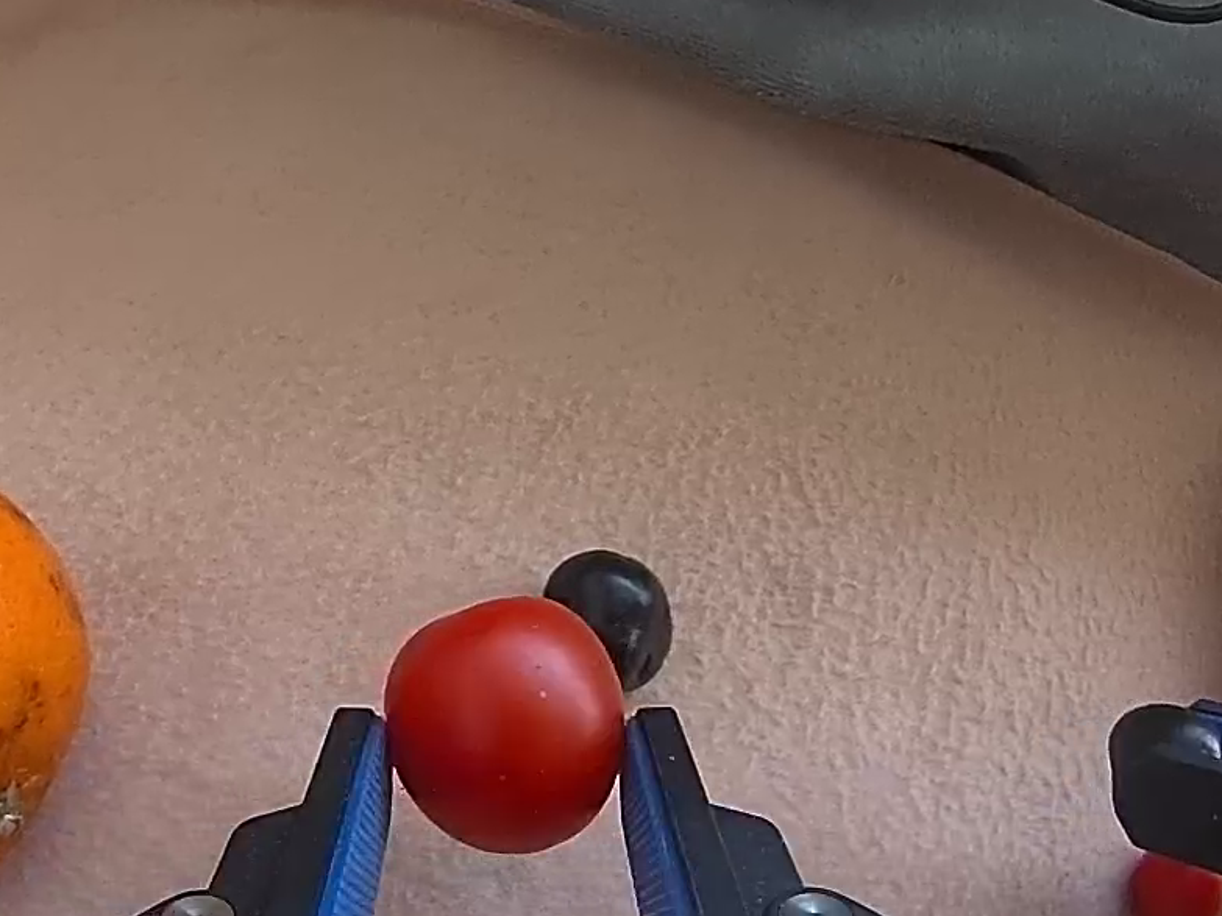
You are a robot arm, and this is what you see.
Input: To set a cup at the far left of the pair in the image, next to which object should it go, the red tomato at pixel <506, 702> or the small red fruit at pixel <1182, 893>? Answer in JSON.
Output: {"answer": "the red tomato"}
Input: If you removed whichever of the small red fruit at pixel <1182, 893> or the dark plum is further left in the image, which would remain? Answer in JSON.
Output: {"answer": "the small red fruit"}
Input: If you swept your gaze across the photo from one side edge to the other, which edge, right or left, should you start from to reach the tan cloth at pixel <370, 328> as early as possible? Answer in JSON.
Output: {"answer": "left"}
